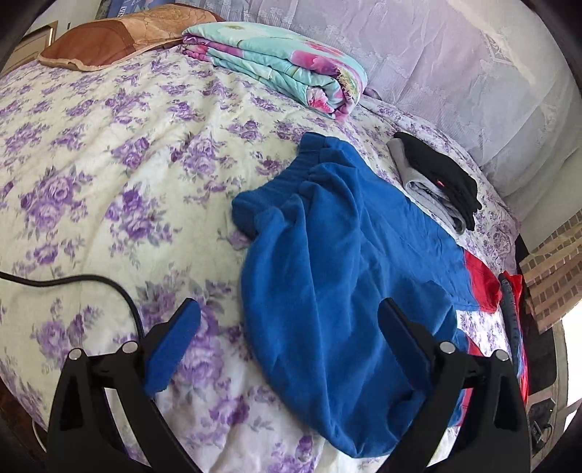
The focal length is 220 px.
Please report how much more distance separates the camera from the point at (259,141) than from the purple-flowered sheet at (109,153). 10.8 cm
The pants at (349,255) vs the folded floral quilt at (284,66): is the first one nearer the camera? Yep
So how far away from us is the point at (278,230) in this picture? 14.6 cm
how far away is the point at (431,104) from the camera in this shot 58.3 cm
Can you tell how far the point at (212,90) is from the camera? 27.1 cm
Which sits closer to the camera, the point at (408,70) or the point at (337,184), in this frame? The point at (337,184)
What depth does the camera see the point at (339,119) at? 41.1 cm
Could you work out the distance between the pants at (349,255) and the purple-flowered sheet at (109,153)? 22.5 cm
